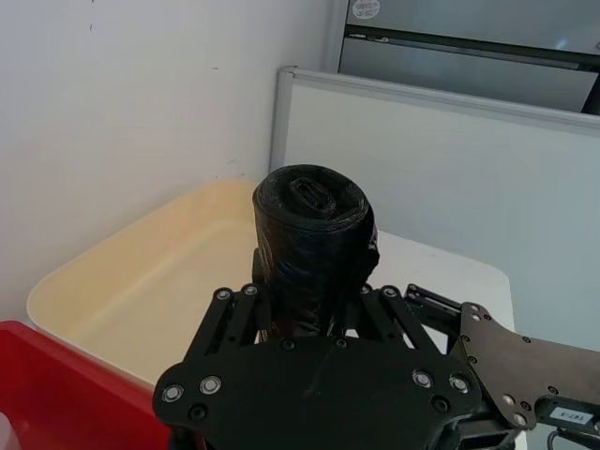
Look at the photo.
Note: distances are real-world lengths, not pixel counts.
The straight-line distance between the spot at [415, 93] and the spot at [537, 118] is 21.0 centimetres.
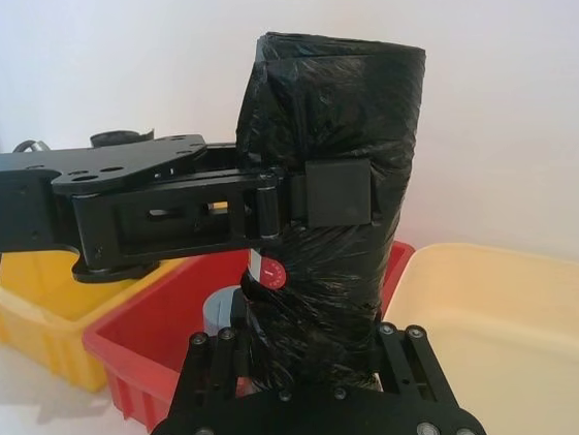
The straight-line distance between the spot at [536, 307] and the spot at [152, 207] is 35.8 centimetres.
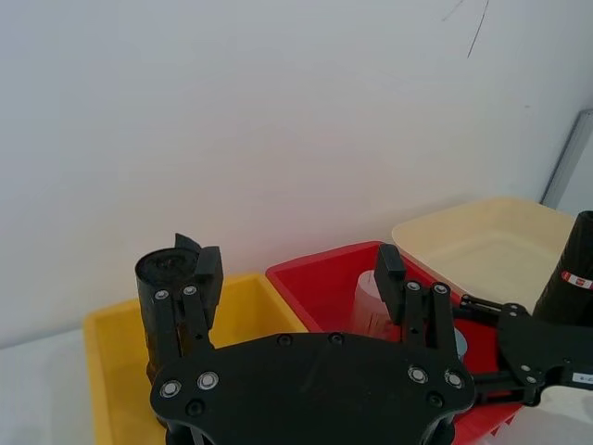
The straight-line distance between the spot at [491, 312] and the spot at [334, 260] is 21.8 centimetres.
